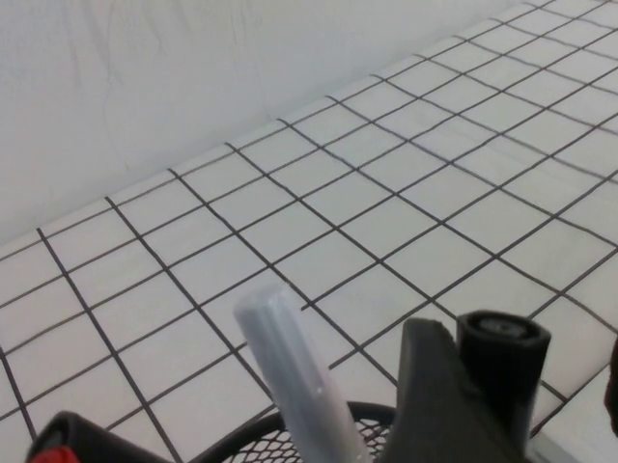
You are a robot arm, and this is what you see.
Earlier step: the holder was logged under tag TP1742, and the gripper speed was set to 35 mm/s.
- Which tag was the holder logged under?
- TP1742
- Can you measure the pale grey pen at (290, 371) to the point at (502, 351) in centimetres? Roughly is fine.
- approximately 4 cm
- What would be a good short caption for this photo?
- Close-up of a mesh holder and its contents
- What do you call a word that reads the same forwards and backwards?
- A palindrome
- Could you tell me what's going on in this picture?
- A close-up view shows a pale grey pen-like stick and some dark objects in and around a black mesh container, with a white surface marked by a black grid behind them.
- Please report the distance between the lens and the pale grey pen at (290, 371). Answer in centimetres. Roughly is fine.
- approximately 13 cm
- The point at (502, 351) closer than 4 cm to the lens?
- no
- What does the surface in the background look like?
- White with a grid of black lines
